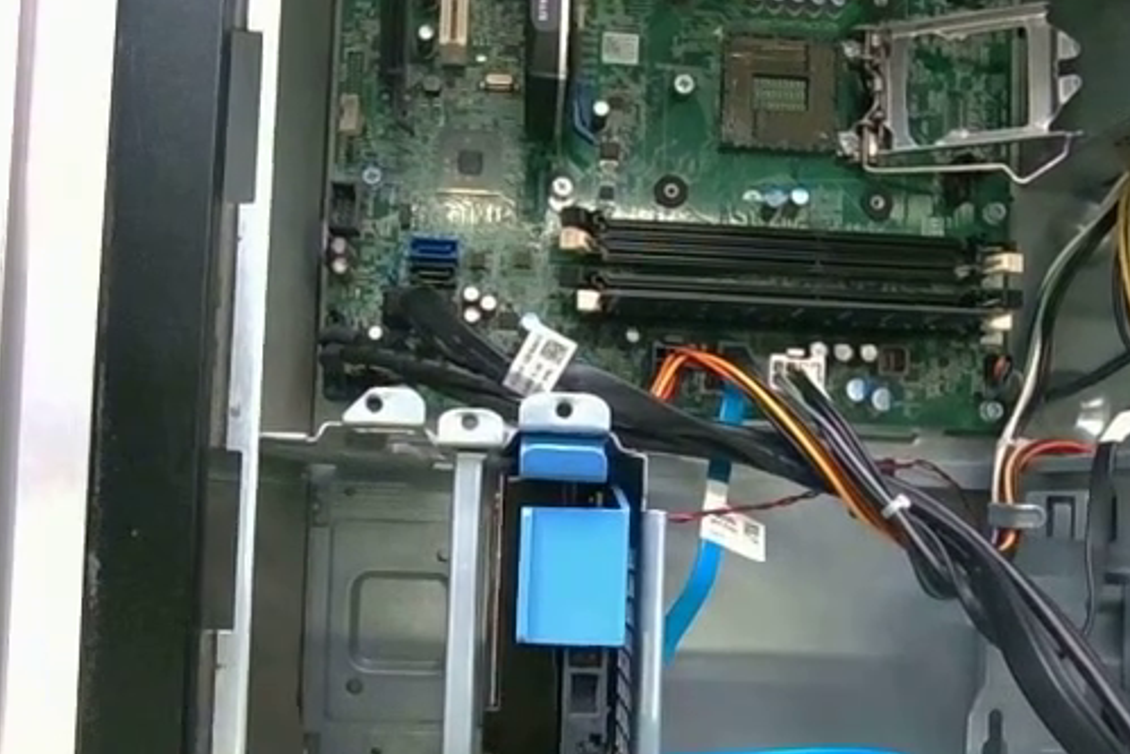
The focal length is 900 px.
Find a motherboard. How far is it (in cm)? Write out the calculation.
Position in the image: (621, 125)
Edge pixels: (333, 149), (1010, 173)
Apparent span = sqrt((1010 - 333)**2 + (173 - 149)**2) = 677 px
Actual span ~ 24.2 cm
Depth = focal length * actual span / apparent span = 900 * 24.2 / 677 = 32.2 cm
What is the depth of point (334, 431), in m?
0.18
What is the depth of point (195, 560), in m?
0.15
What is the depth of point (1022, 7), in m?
0.30
